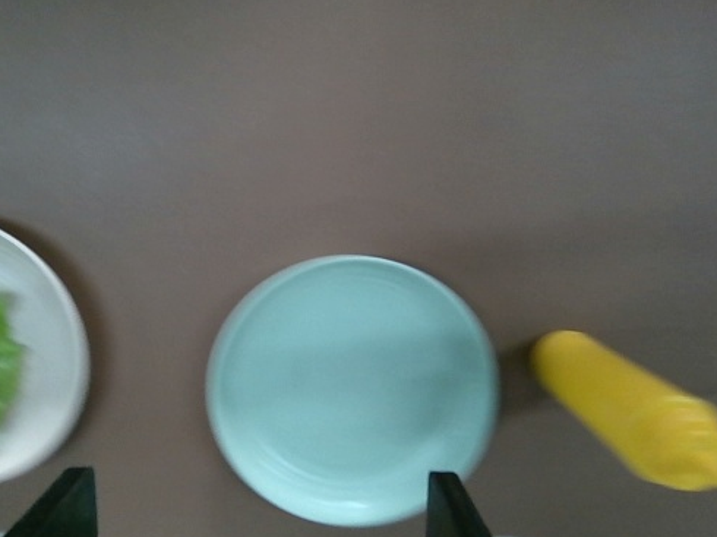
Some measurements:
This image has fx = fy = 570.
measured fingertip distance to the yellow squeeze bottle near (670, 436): 8.5in
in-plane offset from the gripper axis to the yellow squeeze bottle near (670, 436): 7.4in right, then 1.1in down
